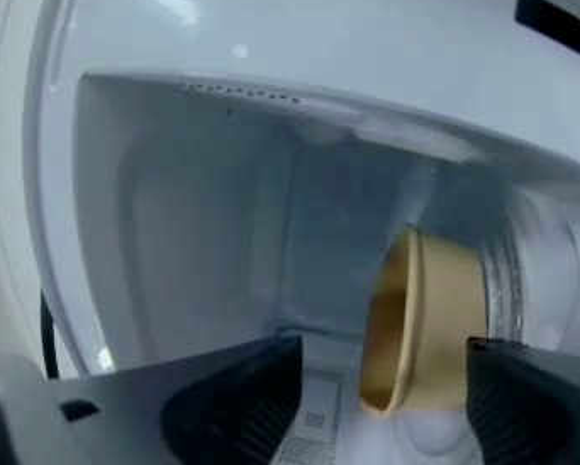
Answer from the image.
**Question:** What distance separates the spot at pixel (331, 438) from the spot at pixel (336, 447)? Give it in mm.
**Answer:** 13 mm.

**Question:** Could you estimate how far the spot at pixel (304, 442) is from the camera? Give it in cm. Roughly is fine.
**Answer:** 28 cm.

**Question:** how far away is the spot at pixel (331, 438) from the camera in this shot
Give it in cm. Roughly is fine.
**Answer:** 27 cm.

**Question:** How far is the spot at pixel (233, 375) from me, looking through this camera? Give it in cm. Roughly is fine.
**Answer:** 7 cm.

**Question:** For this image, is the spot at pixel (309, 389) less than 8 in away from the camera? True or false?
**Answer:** False.

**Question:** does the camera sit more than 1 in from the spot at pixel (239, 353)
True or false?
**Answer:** True.

